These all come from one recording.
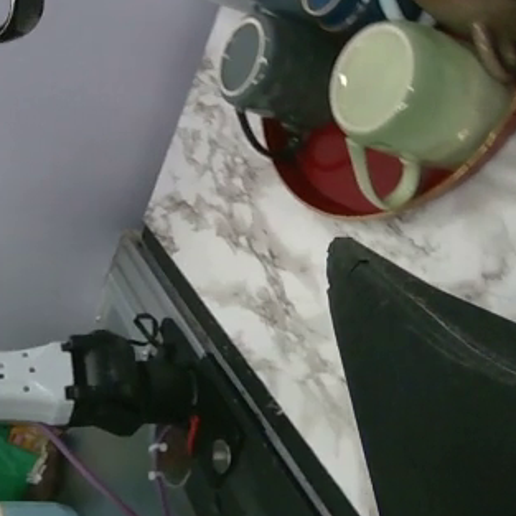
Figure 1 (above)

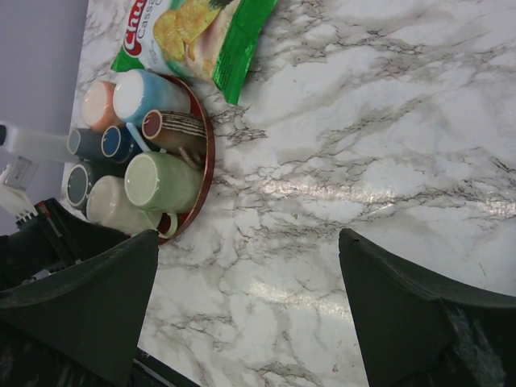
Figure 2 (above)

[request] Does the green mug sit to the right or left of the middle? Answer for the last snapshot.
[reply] left
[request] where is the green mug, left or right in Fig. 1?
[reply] right
